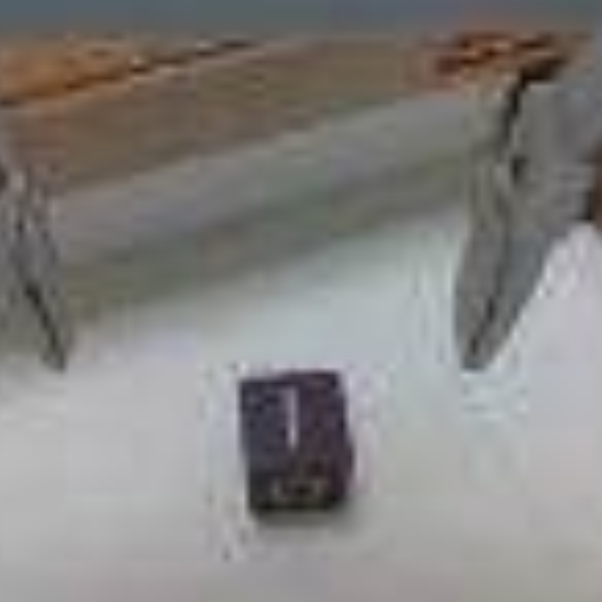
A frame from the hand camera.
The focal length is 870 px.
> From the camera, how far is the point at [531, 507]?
297 mm
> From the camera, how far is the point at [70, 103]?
258 mm
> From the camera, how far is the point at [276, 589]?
280 mm
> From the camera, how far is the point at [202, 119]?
279 mm
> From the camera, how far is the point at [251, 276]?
353 mm
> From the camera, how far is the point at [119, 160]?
280 mm
